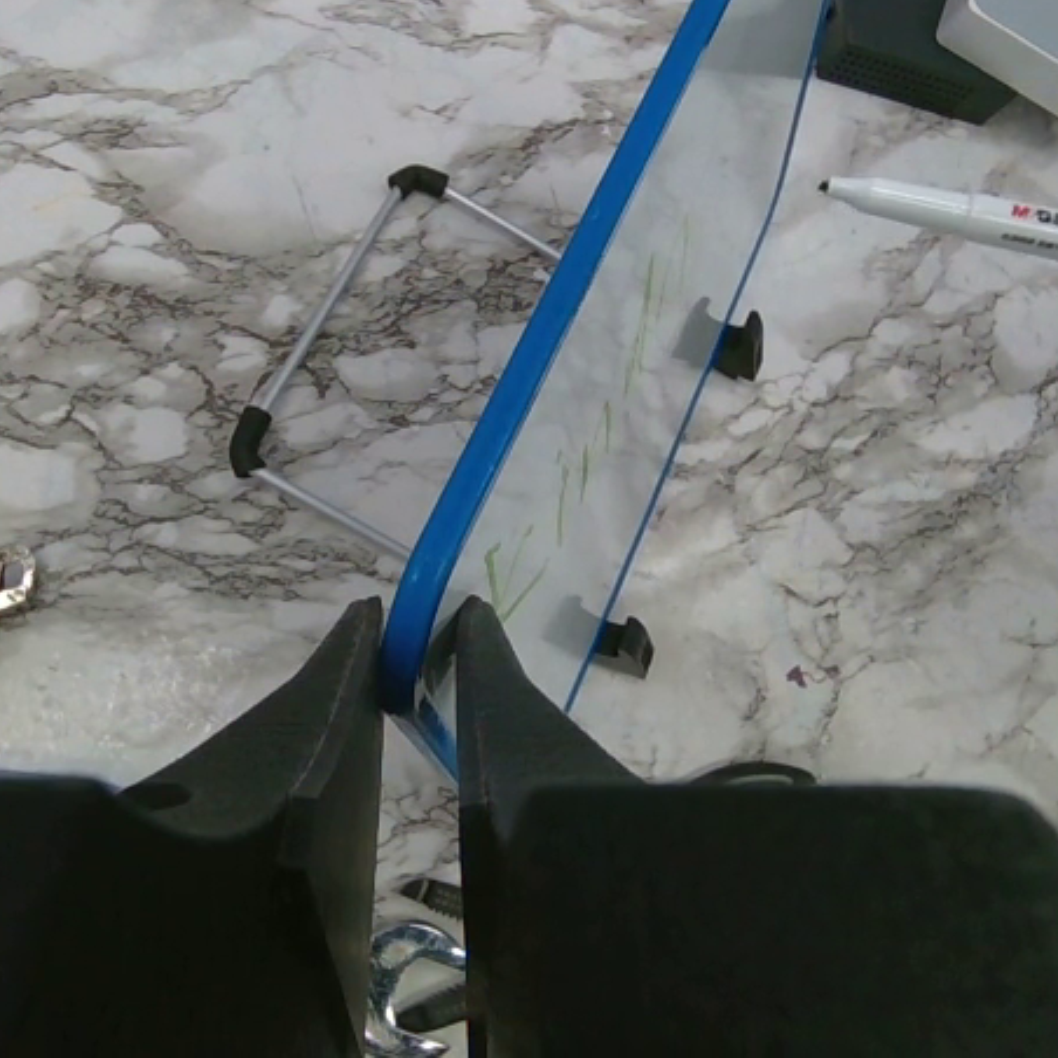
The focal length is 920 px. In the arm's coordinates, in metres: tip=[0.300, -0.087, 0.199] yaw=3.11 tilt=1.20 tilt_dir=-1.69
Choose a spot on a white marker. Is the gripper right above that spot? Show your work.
White marker: pixel (1031, 228)
Spot straight below the gripper: (422, 624)
Gap right in the image ≈ 0.126 m
Gap up in the image ≈ 0.087 m
Image right, in the arm's axes = (cos(yaw), sin(yaw)) = (cos(3.11), sin(3.11)) = (-1.000, 0.032)
Image up, in the arm's axes = (-sin(yaw), cos(yaw)) = (-0.032, -1.000)
Move = gap right * image right + gap up * image up = 0.126 * (-1.000, 0.032) + 0.087 * (-0.032, -1.000) = (-0.129, -0.083) m
Goal = tip + move = (0.300, -0.087) + (-0.129, -0.083) = (0.171, -0.170) m
Length of the move = sqrt((-0.129)^2 + (-0.083)^2) = 0.153 m
Lined up (within 0.02 m)? 0.153 >= 0.02, so no
